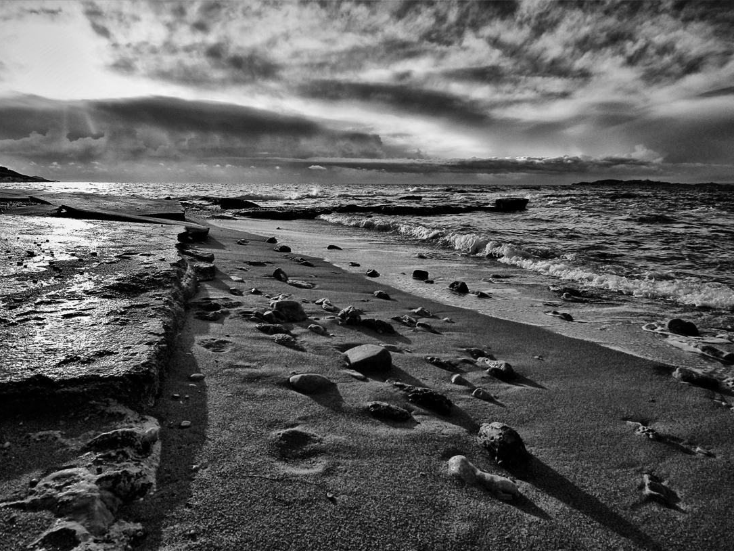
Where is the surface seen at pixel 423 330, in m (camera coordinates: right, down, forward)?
(0.56, 0.55, 3.97)

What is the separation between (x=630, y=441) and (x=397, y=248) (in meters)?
8.79

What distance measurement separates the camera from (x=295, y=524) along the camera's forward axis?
1414 millimetres

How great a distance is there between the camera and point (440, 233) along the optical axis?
498 inches

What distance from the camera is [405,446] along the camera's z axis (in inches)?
78.1

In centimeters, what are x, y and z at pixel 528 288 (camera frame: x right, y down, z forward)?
(265, 21, 658)

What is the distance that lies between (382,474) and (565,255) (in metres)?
8.62

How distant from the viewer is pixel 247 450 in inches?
69.7

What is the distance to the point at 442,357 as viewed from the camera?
3.27 metres

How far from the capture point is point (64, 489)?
1353 mm

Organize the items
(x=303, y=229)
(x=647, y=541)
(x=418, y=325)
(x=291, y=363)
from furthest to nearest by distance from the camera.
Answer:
(x=303, y=229)
(x=418, y=325)
(x=291, y=363)
(x=647, y=541)

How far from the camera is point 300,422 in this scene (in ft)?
6.77

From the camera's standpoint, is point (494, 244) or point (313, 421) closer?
point (313, 421)

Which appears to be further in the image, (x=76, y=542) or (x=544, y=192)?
(x=544, y=192)

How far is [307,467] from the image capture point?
173cm

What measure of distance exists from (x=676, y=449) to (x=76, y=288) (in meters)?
4.07

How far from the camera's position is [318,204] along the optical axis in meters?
27.8

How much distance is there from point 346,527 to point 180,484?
2.12 ft

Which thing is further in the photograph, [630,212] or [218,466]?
[630,212]

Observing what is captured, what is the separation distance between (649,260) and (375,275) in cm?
643

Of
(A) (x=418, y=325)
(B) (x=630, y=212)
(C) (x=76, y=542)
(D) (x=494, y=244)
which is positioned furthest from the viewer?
(B) (x=630, y=212)

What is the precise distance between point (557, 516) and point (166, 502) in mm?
1530

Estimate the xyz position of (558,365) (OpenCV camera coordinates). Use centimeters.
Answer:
(157, 74, 329)
